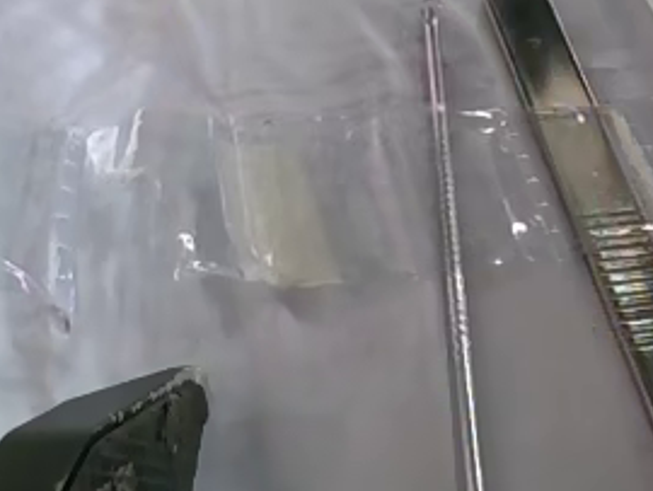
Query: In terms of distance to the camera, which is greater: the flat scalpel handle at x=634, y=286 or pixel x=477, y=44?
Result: Pixel x=477, y=44 is farther.
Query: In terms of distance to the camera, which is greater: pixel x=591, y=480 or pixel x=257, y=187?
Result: Pixel x=257, y=187 is farther.
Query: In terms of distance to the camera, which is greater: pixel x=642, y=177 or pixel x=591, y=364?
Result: Pixel x=642, y=177 is farther.
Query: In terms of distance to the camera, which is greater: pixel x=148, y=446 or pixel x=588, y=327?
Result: Pixel x=588, y=327 is farther.
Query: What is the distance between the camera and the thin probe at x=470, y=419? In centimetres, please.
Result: Roughly 10.0 centimetres from the viewpoint.
